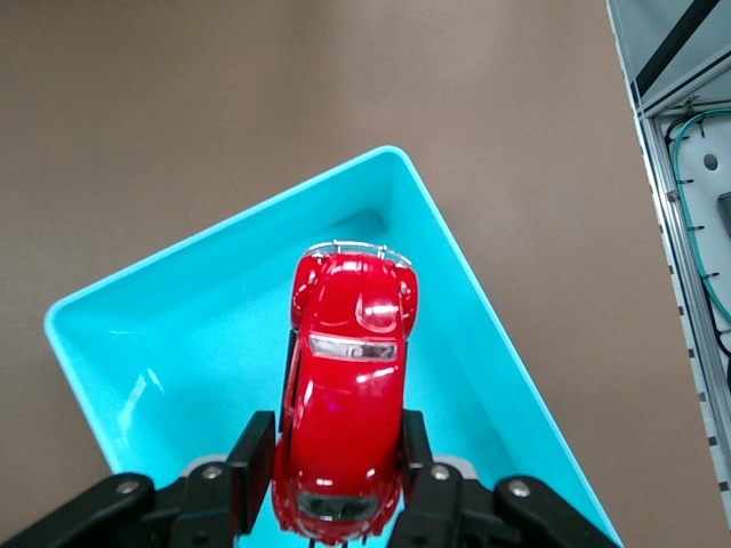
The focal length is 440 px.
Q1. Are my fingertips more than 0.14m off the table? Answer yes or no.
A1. Yes

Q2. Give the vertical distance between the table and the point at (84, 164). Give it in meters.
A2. 0.000m

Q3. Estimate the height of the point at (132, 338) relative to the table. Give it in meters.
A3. 0.016m

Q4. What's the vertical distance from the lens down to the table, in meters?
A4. 0.372m

